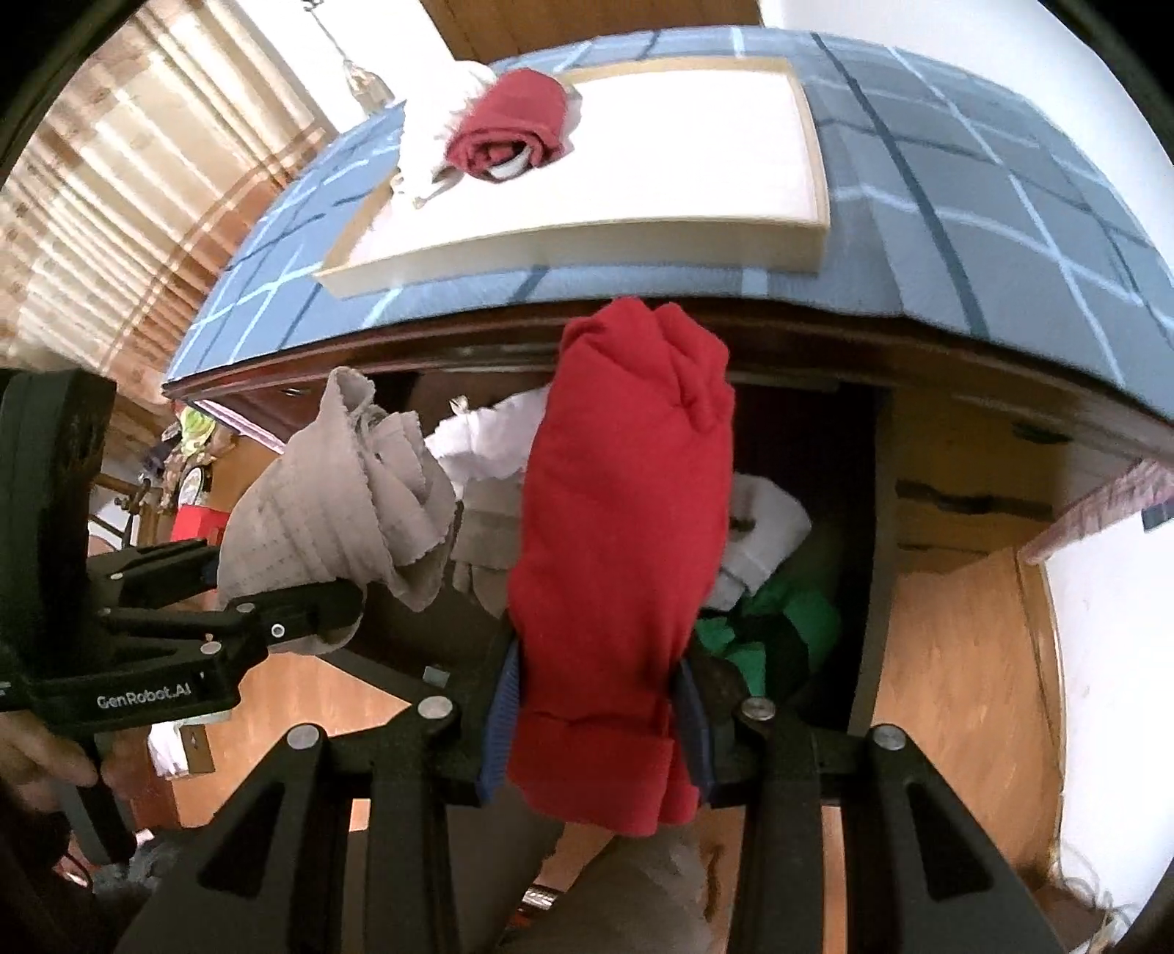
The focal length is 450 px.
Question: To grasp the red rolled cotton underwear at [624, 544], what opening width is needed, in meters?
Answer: To fit around the red rolled cotton underwear at [624, 544], the fingers should spread 0.049 m.

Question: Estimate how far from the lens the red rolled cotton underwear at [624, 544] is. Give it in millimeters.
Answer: Measured from the camera, the red rolled cotton underwear at [624, 544] is 102 mm away.

